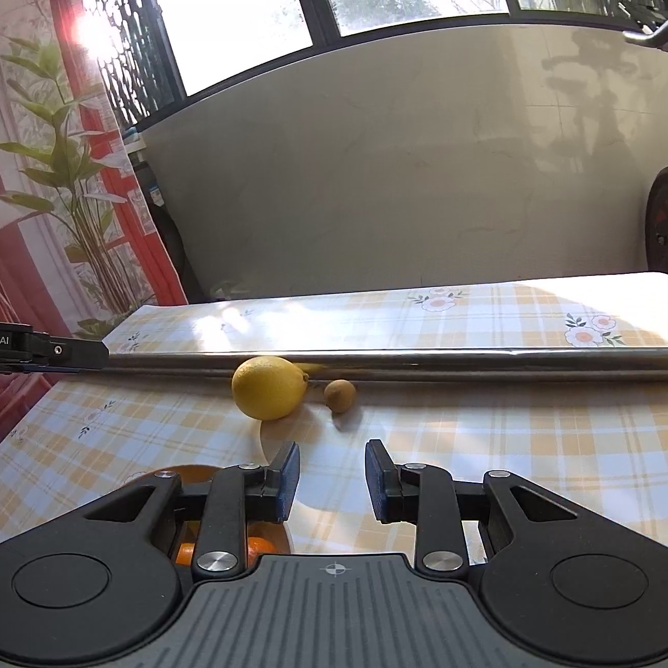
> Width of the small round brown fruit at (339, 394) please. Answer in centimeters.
2.8 cm
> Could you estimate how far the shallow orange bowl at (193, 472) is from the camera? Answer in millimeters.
269 mm
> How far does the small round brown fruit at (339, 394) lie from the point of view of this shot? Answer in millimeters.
312 mm
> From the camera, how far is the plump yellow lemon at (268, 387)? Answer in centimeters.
30.7 cm
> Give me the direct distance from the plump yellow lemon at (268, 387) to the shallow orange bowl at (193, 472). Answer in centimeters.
9.1 cm
